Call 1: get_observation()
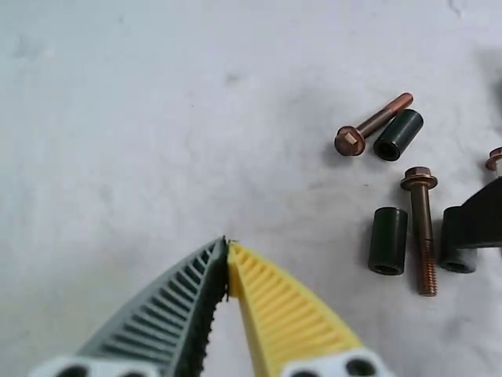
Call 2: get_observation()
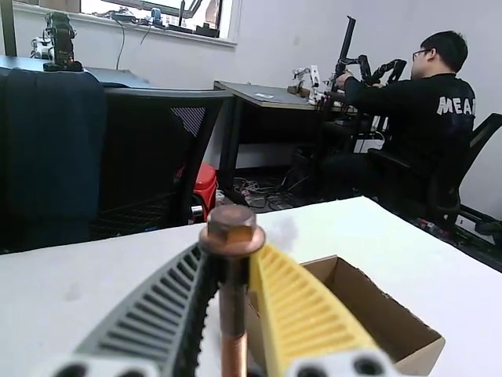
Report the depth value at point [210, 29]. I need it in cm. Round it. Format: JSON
{"result_cm": 216}
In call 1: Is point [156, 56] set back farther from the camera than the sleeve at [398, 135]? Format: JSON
{"result": true}
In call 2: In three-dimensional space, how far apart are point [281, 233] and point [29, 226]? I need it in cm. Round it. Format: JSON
{"result_cm": 36}
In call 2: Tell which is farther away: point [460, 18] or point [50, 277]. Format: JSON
{"result": "point [460, 18]"}
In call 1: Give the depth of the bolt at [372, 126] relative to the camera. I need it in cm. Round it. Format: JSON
{"result_cm": 23}
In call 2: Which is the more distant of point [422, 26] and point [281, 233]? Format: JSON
{"result": "point [422, 26]"}
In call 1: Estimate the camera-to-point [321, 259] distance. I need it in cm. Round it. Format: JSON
{"result_cm": 20}
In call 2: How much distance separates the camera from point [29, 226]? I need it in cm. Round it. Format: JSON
{"result_cm": 47}
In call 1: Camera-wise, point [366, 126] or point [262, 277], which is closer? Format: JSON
{"result": "point [262, 277]"}
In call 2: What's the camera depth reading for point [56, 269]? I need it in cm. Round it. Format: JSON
{"result_cm": 42}
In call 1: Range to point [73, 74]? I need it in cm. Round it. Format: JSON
{"result_cm": 25}
